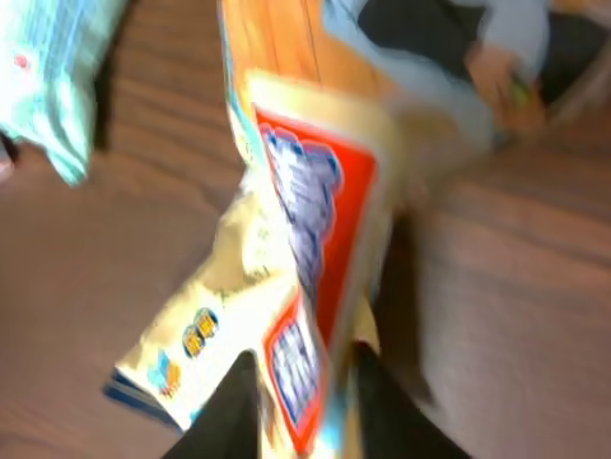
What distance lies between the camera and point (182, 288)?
0.679ft

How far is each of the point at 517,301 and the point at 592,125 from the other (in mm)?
67

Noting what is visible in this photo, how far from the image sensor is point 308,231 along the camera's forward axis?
0.287ft

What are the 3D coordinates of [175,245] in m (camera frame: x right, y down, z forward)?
(-0.065, 0.008, 0.202)

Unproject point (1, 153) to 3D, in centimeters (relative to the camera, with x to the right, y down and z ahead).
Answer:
(-16.0, -4.0, 21.1)

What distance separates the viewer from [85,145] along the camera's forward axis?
0.611 feet

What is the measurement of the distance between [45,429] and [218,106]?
24.8 centimetres

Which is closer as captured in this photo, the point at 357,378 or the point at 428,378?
the point at 357,378

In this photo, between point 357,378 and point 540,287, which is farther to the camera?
point 540,287

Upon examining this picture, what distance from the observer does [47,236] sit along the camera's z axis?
0.23 m

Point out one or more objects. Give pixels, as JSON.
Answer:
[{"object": "bag", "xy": [271, 242]}]

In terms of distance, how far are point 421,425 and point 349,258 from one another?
0.119 ft

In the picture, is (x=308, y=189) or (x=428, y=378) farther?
(x=428, y=378)

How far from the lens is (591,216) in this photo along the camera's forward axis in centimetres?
14.5

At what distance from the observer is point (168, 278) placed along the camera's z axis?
8.20 inches

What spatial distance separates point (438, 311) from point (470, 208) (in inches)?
1.72

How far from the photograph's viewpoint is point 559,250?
150mm

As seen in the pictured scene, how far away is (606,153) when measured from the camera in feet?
0.46
